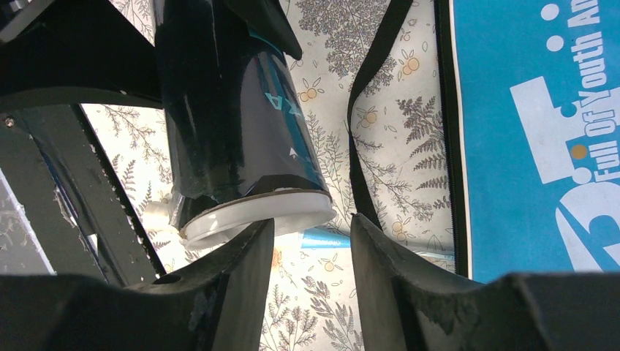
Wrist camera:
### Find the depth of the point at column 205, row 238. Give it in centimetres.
12.6 cm

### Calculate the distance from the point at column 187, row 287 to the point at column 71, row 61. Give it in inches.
4.7 in

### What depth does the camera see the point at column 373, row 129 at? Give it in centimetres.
29.6 cm

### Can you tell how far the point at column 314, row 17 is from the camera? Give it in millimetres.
296 mm

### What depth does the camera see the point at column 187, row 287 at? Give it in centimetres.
6.4 cm

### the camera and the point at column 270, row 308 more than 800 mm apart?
no

